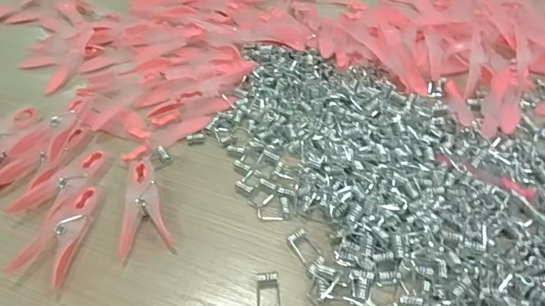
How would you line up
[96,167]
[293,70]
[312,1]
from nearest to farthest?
1. [96,167]
2. [293,70]
3. [312,1]

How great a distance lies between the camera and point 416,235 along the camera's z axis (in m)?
0.287

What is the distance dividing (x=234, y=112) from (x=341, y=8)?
0.192 m

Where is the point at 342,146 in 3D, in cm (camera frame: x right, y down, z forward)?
(5.4, -0.5, 34.0)

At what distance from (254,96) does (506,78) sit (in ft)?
0.694

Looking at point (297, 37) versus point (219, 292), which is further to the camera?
point (297, 37)

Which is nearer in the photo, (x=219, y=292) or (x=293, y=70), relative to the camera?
(x=219, y=292)

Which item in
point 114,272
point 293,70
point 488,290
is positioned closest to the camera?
point 488,290

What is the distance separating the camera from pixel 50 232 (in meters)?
0.294

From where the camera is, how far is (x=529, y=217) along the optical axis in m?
0.293

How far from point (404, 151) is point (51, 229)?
0.839 feet

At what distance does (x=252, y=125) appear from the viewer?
1.196 feet

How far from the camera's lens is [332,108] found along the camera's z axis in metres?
0.370

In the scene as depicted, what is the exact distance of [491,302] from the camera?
9.98 inches

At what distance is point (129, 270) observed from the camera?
11.39 inches

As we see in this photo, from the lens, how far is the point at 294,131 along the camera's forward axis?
35.3 cm

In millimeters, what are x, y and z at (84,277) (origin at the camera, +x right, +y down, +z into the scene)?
(-122, 81, 288)

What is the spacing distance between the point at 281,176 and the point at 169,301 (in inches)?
4.59

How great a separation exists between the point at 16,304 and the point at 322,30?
1.094 ft

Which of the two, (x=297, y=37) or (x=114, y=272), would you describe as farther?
(x=297, y=37)

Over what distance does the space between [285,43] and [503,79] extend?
0.191 metres

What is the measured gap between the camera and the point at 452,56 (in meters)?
0.408

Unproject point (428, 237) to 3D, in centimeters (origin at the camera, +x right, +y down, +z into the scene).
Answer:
(10.1, 5.4, 28.6)
